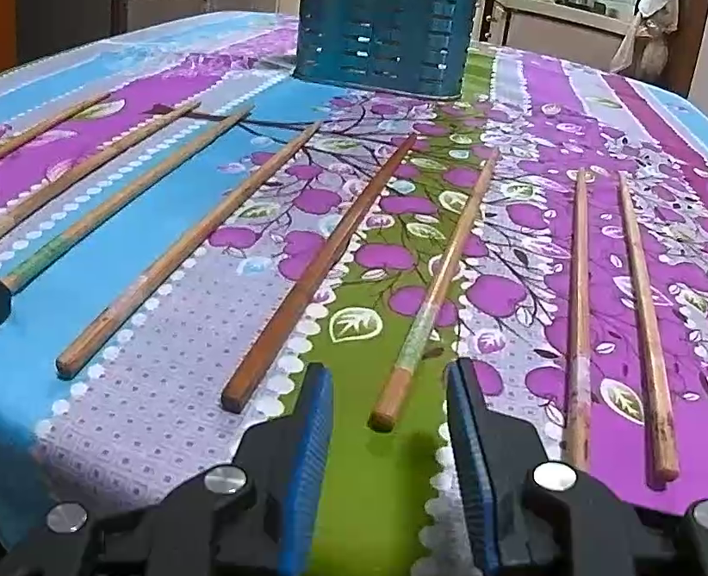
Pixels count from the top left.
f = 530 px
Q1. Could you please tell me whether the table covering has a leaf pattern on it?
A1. Yes, it does.

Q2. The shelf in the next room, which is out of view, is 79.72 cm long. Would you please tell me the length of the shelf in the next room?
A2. The shelf in the next room is 79.72 cm long.

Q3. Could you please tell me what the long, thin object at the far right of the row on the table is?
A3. It is a wooden stick that looks like a chopstick.

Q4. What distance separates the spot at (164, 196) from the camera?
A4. approx. 24.0 cm

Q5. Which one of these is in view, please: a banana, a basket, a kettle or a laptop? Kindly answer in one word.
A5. Basket

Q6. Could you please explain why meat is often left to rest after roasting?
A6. Resting lets the juices settle back through the meat, so it stays moist when sliced.

